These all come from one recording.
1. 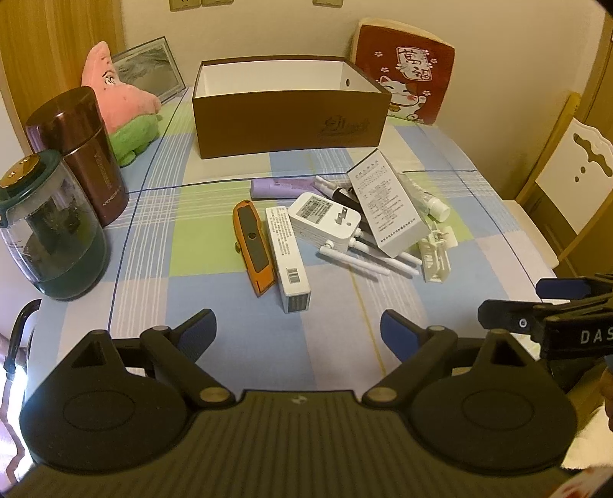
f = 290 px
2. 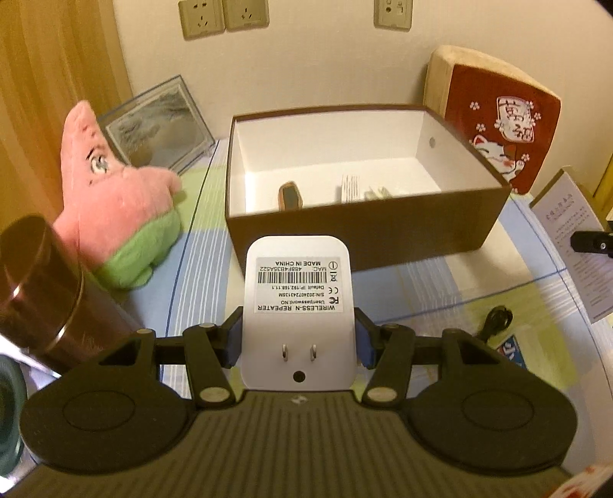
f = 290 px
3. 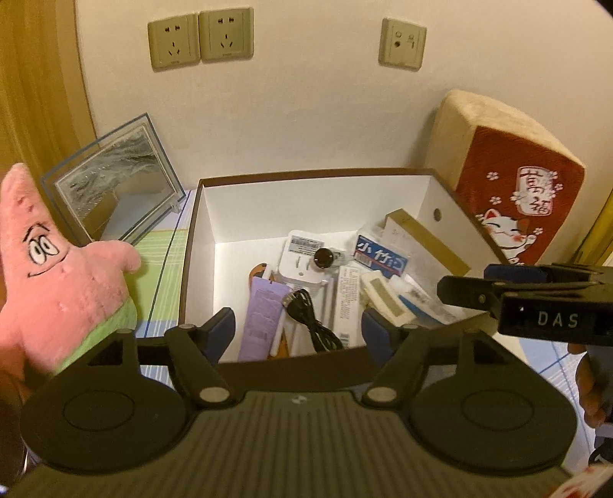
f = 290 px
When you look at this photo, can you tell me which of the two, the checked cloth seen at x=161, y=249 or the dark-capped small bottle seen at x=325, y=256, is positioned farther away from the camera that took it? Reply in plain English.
It's the checked cloth.
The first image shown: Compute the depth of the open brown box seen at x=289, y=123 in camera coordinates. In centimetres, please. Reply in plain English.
Close to 45.1 cm.
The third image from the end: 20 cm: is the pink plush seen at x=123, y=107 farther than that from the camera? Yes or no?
Yes.
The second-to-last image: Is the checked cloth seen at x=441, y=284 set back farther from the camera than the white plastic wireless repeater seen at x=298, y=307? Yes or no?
Yes.
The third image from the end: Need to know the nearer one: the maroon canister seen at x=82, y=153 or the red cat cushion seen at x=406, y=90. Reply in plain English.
Going with the maroon canister.
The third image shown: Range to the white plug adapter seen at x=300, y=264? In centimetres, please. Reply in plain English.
Its depth is about 35.5 cm.
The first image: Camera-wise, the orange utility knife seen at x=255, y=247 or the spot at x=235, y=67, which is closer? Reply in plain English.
Looks like the orange utility knife seen at x=255, y=247.
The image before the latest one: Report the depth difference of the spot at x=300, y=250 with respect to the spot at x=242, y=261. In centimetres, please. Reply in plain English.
Close to -15.3 cm.
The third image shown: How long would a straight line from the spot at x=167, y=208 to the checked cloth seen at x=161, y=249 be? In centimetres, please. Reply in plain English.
They're about 9.0 cm apart.
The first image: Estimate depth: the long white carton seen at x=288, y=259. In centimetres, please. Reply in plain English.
Its depth is about 29.8 cm.
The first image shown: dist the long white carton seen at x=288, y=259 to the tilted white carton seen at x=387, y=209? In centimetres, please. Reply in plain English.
I get 13.0 cm.
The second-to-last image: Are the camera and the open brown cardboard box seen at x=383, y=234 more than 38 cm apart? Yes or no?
No.
